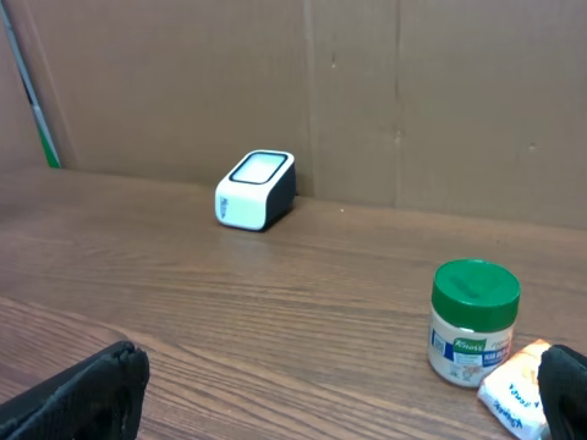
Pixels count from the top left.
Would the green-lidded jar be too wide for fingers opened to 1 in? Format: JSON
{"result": true}
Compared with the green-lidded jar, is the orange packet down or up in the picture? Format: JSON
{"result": "down"}
